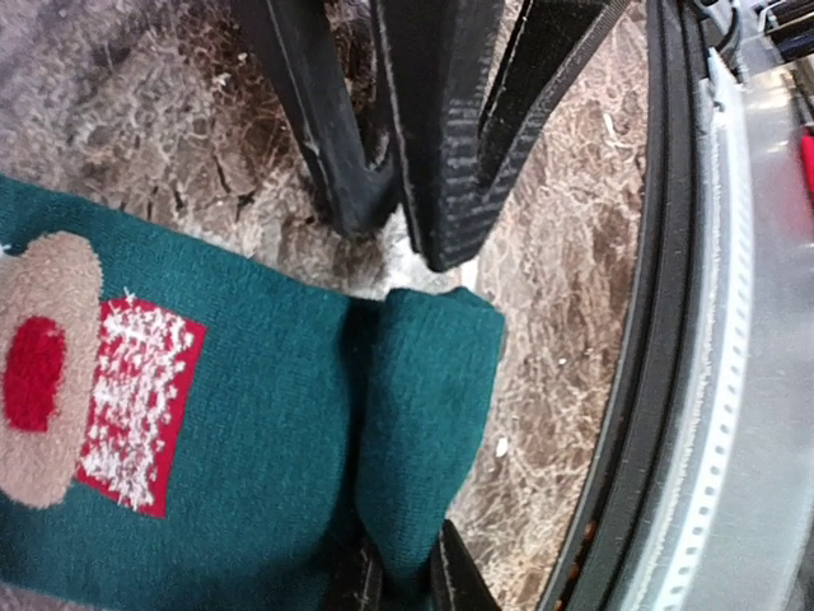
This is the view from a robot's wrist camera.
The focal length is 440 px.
Horizontally, does moving the gripper right lead away from the dark teal-green sock seen at (x=253, y=420)?
Answer:
yes
Pretend the robot grabs the dark teal-green sock seen at (x=253, y=420) and brings it to the thick lip seen at (x=433, y=382). Does the gripper carry it left or right in the frame?
Answer:
right
